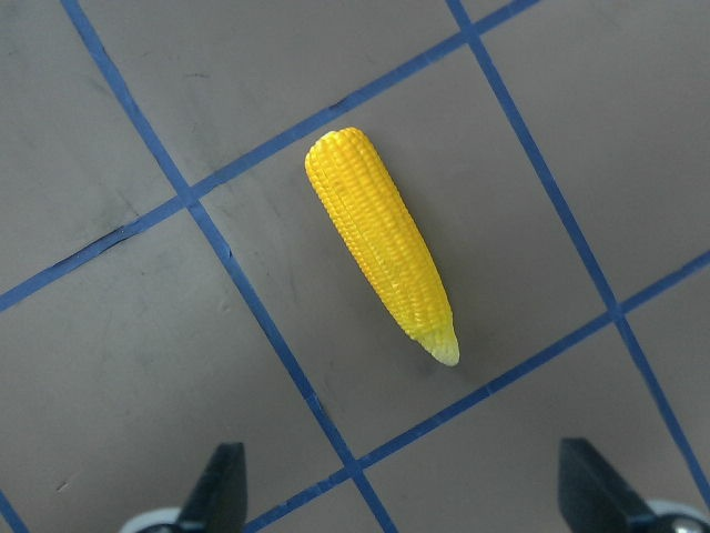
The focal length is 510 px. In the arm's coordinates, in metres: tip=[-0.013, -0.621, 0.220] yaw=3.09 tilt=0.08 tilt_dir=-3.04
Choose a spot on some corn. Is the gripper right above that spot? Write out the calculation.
Corn: pixel (348, 177)
Going straight down, the gripper lands at: (349, 315)
Error right in the image ≈ -0.003 m
Error up in the image ≈ 0.101 m
Image right, in the arm's axes = (cos(yaw), sin(yaw)) = (cos(3.09), sin(3.09)) = (-0.999, 0.052)
Image up, in the arm's axes = (-sin(yaw), cos(yaw)) = (-0.052, -0.999)
Move = error right · image right + error up · image up = -0.003 · (-0.999, 0.052) + 0.101 · (-0.052, -0.999) = (-0.002, -0.101) m
New position = tip + move = (-0.013, -0.621) + (-0.002, -0.101) = (-0.015, -0.722) m
Length of the move = √((-0.002)² + (-0.101)²) = 0.101 m
Lined up (within 0.02 m)? 0.101 ≥ 0.02, so no
